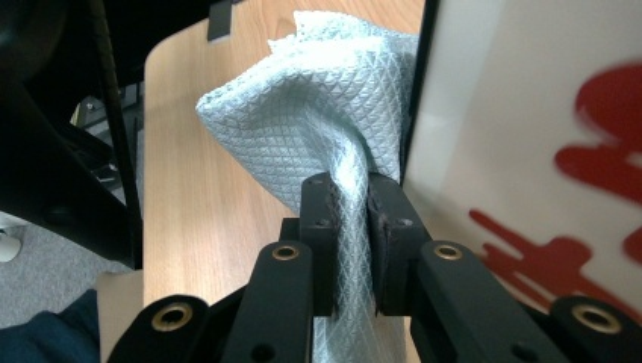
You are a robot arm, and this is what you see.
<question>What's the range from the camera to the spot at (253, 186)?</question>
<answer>About 0.191 m.</answer>
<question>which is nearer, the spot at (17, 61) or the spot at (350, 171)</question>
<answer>The spot at (350, 171).</answer>
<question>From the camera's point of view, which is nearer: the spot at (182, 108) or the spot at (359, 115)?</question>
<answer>The spot at (359, 115).</answer>
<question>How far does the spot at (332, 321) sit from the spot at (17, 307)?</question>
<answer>About 1.413 m.</answer>
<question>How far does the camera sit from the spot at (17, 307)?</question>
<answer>About 1.045 m.</answer>
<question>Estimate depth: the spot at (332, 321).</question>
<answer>About 0.082 m.</answer>
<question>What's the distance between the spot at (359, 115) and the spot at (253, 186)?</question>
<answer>About 0.116 m.</answer>
